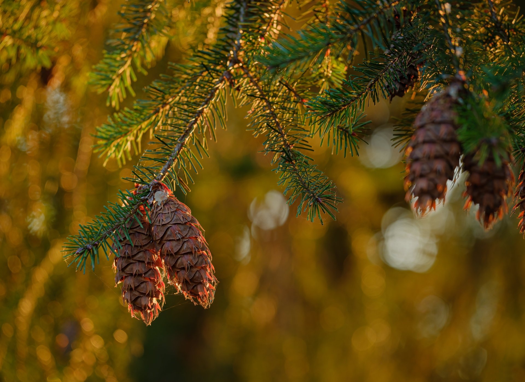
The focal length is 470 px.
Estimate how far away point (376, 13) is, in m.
0.29
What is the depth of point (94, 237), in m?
0.32
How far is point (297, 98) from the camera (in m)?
0.39
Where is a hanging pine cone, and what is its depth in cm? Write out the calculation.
Pixel: (433, 151)
Edges: (419, 213), (452, 83)
Span in pixels = √((452 - 419)² + (213 - 83)²) = 134 px
Actual span ≈ 7.5 cm
Distance = focal length × actual span / span in pixels = 470 × 7.5 / 134 = 26.3 cm
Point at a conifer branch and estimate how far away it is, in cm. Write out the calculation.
Pixel: (291, 154)
Edges: (243, 65), (322, 222)
Span in pixels = √((322 - 243)² + (222 - 65)²) = 176 px
Actual span ≈ 13.1 cm
Distance = focal length × actual span / span in pixels = 470 × 13.1 / 176 = 35.0 cm
